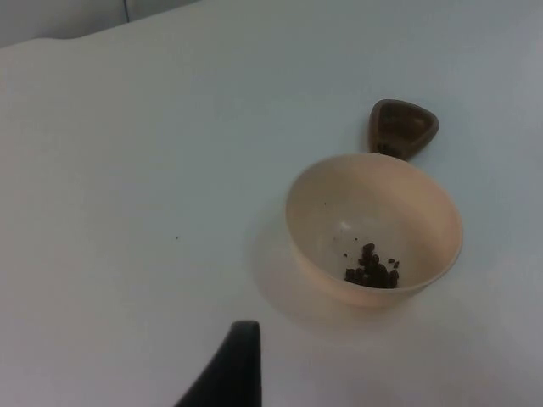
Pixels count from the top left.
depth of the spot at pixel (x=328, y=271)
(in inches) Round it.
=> Estimated at 18 inches.
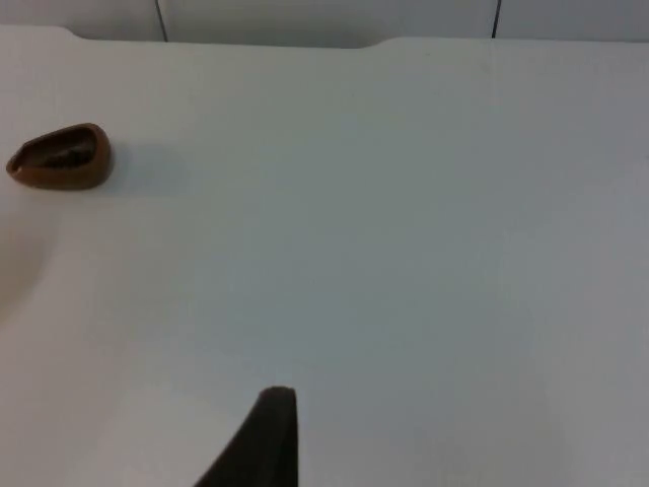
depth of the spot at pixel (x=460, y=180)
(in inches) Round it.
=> Estimated at 22 inches.
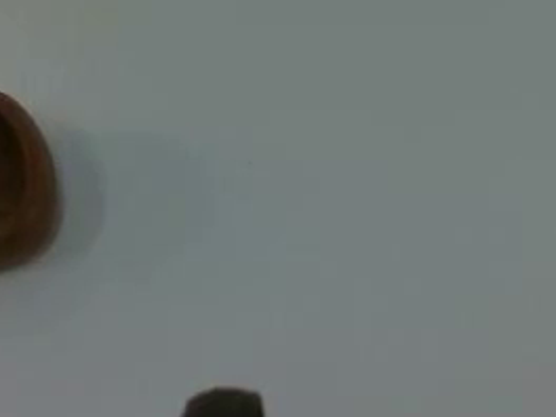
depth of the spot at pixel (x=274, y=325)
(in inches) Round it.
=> Estimated at 18 inches.
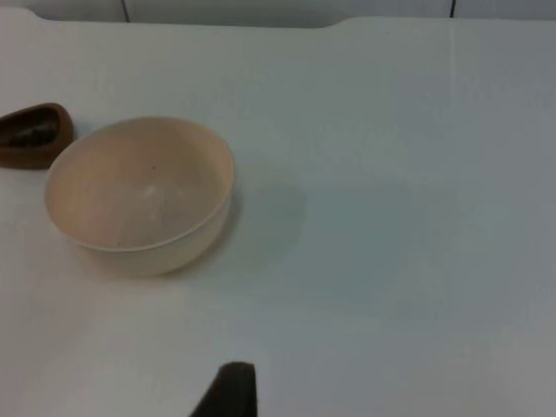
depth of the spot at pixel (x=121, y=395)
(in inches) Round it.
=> Estimated at 16 inches.
